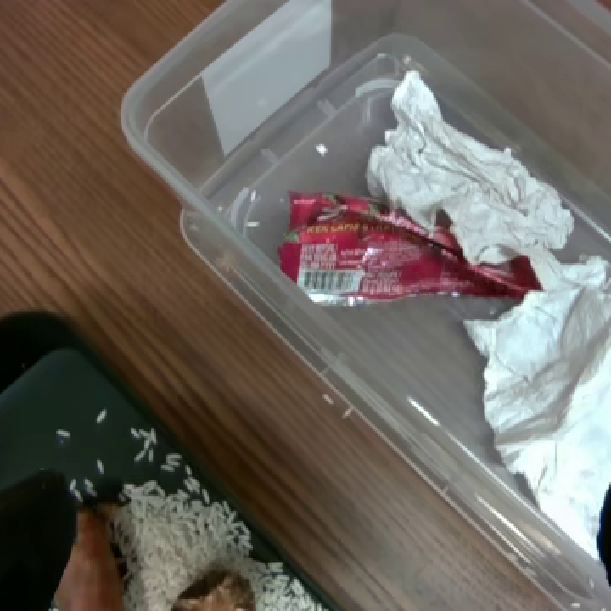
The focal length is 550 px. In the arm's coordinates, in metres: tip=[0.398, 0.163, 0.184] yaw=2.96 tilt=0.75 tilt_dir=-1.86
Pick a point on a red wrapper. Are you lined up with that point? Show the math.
Red wrapper: pixel (387, 263)
Going straight down, the gripper lands at: (298, 481)
Error right in the picture ≈ 0.040 m
Error up in the picture ≈ 0.107 m
Picture right, in the arm's axes = (cos(yaw), sin(yaw)) = (cos(2.96), sin(2.96)) = (-0.984, 0.181)
Picture up, in the arm's axes = (-sin(yaw), cos(yaw)) = (-0.181, -0.984)
Move = error right · picture right + error up · picture up = 0.040 · (-0.984, 0.181) + 0.107 · (-0.181, -0.984) = (-0.059, -0.098) m
Target = tip + move = (0.398, 0.163) + (-0.059, -0.098) = (0.339, 0.065) m
Length of the move = √((-0.059)² + (-0.098)²) = 0.114 m
Lined up (within 0.02 m)? 0.114 ≥ 0.02, so no
